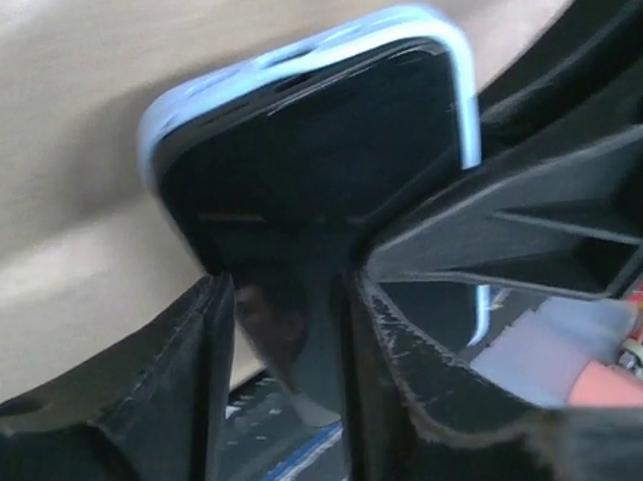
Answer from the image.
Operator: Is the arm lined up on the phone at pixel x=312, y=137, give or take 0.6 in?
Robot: no
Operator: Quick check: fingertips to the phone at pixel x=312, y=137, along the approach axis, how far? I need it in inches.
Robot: 0.7 in
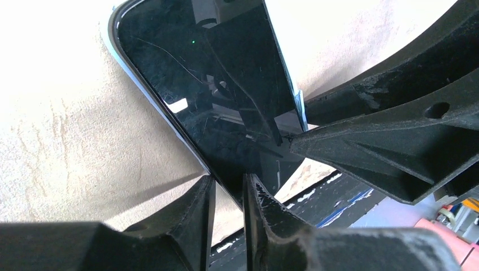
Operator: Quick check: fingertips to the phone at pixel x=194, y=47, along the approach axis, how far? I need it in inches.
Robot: 0.7 in
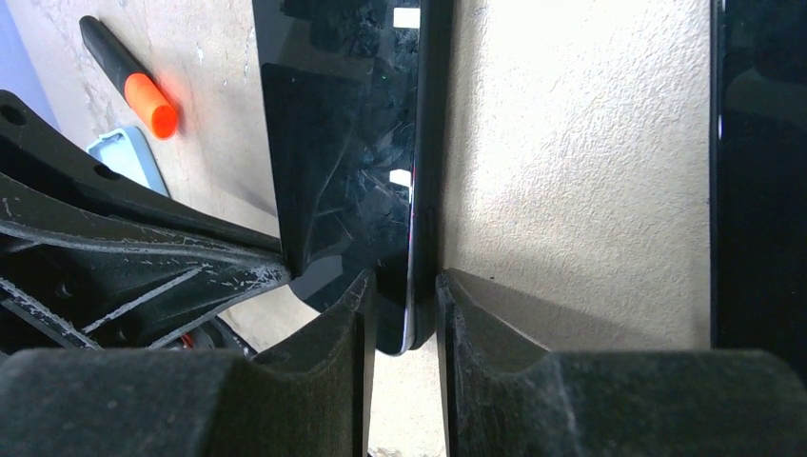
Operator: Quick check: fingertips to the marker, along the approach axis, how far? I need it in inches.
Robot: 6.0 in
